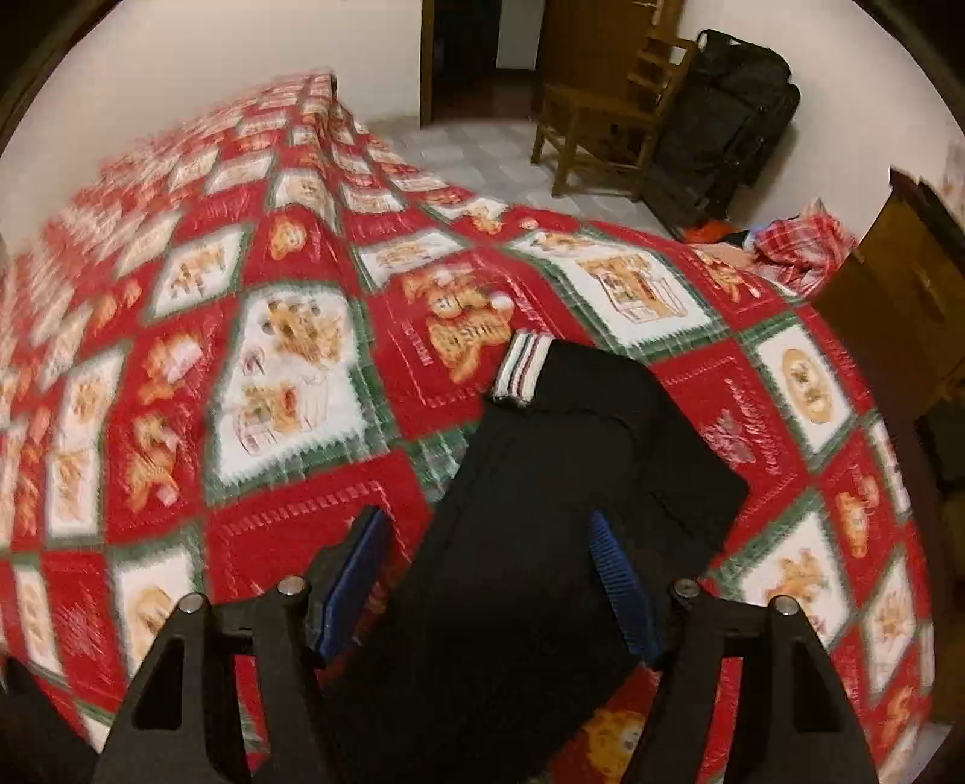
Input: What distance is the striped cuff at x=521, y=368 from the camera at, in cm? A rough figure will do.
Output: 15 cm.
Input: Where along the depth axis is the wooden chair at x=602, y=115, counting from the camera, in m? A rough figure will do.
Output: 0.97 m.
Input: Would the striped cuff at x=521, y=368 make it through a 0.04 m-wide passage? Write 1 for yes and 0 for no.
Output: 1
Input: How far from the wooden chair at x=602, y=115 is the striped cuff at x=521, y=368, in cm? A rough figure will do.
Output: 141 cm.
